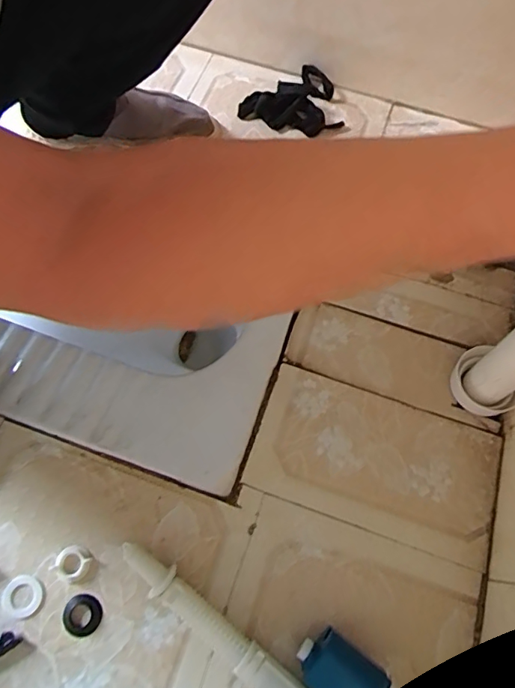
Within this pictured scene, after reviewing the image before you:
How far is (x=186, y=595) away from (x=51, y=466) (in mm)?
197

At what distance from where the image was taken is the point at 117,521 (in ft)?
1.64

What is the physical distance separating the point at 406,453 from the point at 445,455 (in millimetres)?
43

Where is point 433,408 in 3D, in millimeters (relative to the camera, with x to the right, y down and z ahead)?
(208, 76, 571)

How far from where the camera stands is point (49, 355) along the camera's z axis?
0.59 meters

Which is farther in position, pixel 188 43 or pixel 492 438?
pixel 188 43

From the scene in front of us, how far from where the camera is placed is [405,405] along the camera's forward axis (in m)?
0.57

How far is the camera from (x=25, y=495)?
1.640 feet

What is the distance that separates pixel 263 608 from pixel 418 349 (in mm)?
342

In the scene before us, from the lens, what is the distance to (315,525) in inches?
20.00

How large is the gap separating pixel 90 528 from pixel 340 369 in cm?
32.8

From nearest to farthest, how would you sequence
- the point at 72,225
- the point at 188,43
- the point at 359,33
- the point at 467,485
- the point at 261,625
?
the point at 72,225, the point at 261,625, the point at 467,485, the point at 359,33, the point at 188,43

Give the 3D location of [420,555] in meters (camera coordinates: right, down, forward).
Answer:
(0.169, 0.219, 0.499)

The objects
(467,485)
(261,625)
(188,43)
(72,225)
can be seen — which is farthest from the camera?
(188,43)

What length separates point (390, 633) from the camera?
465 mm

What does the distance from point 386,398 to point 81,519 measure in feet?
1.19

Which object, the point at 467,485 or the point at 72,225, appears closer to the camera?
the point at 72,225

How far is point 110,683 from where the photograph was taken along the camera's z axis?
1.435 feet

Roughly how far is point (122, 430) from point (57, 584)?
0.16 metres

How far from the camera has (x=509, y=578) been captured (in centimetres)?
45.2

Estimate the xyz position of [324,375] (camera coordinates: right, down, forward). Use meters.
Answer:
(0.081, 0.037, 0.579)

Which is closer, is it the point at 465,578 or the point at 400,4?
the point at 465,578

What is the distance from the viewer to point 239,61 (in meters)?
0.79
